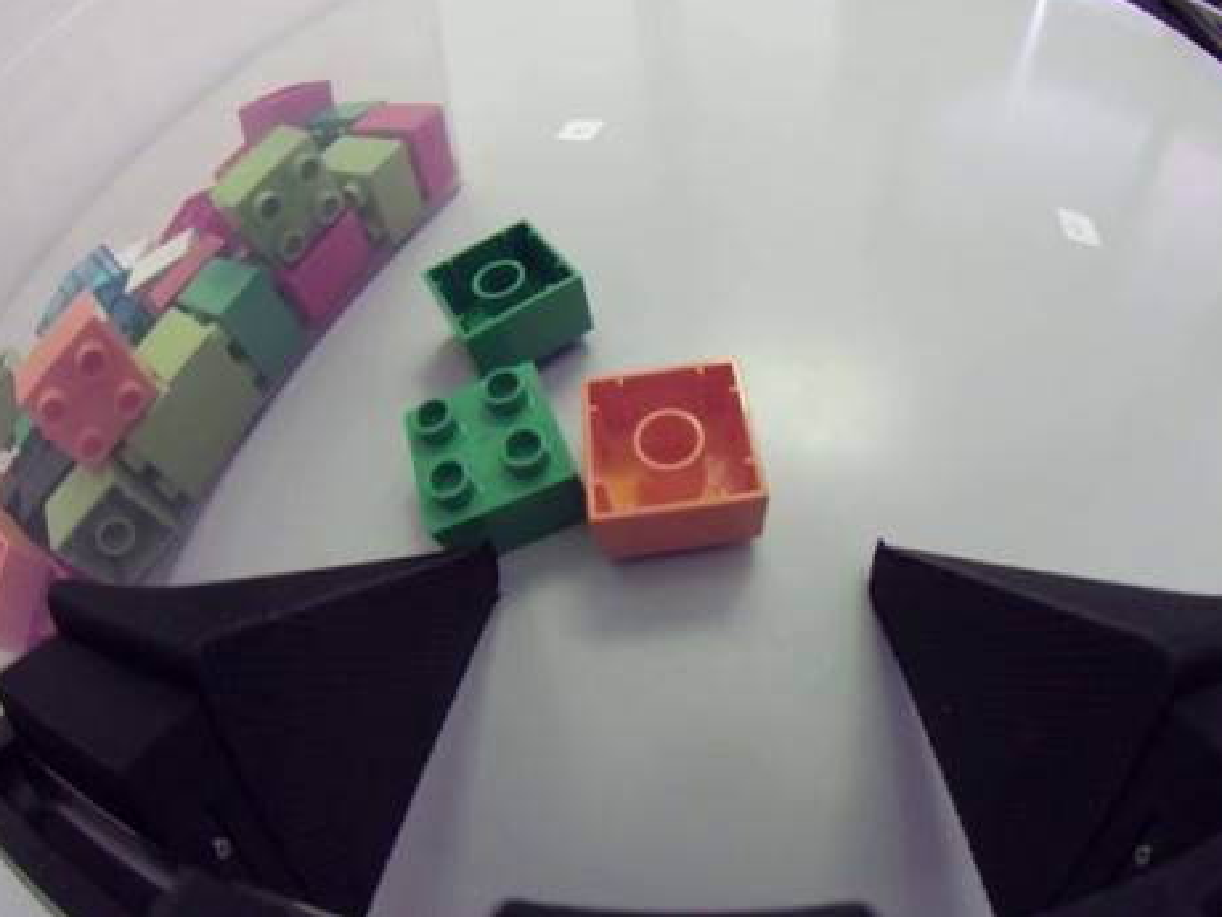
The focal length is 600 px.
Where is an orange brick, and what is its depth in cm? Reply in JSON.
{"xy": [674, 457], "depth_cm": 11.9}
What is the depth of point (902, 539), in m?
0.12
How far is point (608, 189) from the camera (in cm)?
19.5
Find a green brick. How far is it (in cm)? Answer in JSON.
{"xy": [494, 457], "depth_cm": 11.5}
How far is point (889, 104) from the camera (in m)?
0.23
